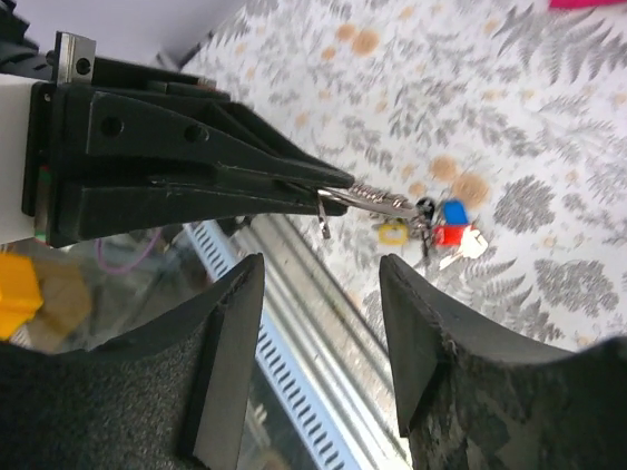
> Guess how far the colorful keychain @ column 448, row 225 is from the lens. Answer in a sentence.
The colorful keychain @ column 448, row 225 lies at roughly 18.7 in from the camera.
